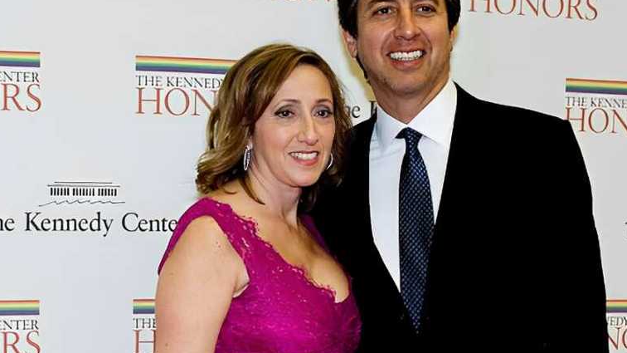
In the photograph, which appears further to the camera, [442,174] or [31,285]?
[31,285]

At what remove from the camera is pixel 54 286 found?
7.35ft

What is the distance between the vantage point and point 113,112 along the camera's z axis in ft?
7.32

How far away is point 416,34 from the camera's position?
172cm

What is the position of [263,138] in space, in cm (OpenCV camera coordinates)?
(-10, -8, 169)

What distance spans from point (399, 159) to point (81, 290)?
97 centimetres

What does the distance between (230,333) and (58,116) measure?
912 millimetres

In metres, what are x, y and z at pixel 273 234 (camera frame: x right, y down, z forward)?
(-0.08, 0.12, 1.70)

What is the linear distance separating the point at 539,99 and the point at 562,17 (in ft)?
0.81

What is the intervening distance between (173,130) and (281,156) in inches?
26.4

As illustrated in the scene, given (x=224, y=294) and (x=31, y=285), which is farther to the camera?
(x=31, y=285)

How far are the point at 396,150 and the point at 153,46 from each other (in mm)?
789

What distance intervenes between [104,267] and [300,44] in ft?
2.59

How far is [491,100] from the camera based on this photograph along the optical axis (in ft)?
7.79

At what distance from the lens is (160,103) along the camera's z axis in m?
2.26

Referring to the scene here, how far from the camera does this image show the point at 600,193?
2431 mm

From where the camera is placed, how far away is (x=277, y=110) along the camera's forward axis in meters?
1.68

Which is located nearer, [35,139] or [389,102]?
[389,102]

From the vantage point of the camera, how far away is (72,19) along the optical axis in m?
2.20

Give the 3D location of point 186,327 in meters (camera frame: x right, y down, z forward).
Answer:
(-0.23, 0.27, 1.53)

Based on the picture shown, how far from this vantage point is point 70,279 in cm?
225
